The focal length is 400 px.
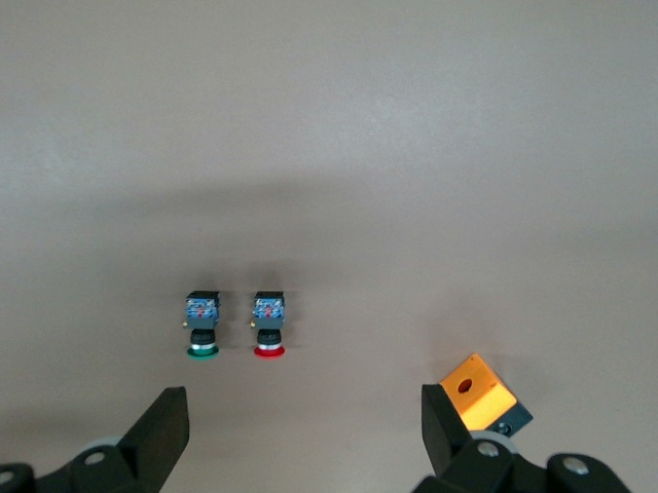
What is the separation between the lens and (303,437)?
1.774ft

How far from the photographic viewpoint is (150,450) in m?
0.119

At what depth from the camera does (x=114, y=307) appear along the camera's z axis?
1.621 ft

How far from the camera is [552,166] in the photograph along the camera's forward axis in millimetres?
463

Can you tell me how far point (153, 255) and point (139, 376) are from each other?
0.548 ft

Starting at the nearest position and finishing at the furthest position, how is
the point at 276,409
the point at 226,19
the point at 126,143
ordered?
1. the point at 226,19
2. the point at 126,143
3. the point at 276,409

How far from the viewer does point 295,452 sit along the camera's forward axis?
54.6 cm

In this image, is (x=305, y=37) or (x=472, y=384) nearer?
(x=305, y=37)

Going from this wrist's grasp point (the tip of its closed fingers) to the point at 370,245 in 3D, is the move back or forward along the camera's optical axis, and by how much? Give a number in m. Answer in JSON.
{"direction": "forward", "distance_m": 0.318}

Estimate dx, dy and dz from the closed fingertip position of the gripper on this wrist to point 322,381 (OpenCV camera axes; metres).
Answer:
(-0.001, 0.116, 0.358)

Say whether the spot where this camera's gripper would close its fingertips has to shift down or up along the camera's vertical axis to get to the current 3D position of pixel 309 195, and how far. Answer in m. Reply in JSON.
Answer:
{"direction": "up", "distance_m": 0.121}

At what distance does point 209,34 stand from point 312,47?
111 mm

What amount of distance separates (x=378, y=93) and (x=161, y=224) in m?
0.294

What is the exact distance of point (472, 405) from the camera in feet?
1.488

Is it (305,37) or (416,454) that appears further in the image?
(416,454)

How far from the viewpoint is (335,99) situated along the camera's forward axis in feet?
1.449

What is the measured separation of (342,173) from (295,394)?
29.5cm

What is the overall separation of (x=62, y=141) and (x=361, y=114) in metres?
0.341

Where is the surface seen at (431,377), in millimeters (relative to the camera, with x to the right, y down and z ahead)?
(132, 170, 522)

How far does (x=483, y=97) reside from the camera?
444mm

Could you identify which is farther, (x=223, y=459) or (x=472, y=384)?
(x=223, y=459)

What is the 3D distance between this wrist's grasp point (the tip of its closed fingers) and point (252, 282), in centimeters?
33.8

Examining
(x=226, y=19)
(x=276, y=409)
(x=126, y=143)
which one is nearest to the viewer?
(x=226, y=19)

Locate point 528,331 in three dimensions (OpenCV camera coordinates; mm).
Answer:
(255, 107, 510)

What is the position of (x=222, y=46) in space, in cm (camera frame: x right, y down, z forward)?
(-11.8, -21.8, 42.7)

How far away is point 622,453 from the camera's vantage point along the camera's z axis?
555 mm

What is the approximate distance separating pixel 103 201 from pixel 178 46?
0.645 ft
